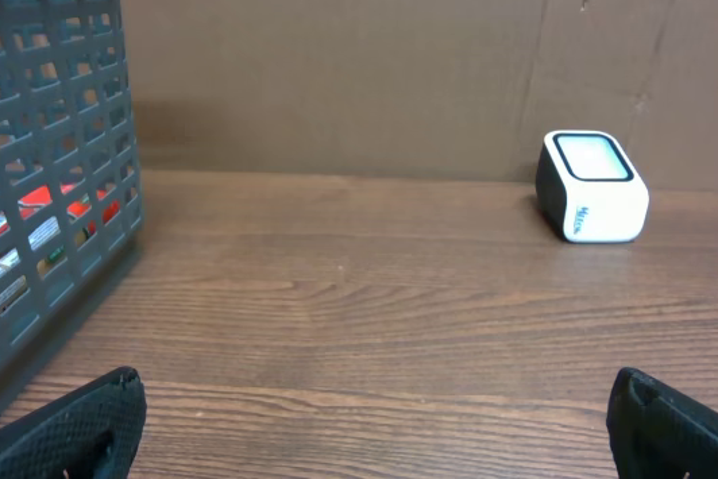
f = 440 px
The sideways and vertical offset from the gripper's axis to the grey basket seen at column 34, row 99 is 0.199 metres left and 0.033 metres up.
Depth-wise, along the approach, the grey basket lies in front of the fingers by 0.196 metres.
